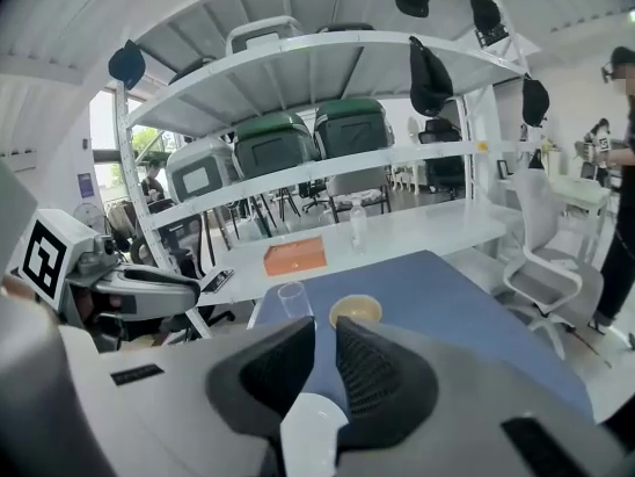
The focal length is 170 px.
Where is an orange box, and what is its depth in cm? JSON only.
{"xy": [306, 254], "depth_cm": 66.2}
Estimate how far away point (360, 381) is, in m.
0.079
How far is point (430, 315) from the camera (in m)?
0.355
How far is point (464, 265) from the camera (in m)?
1.136
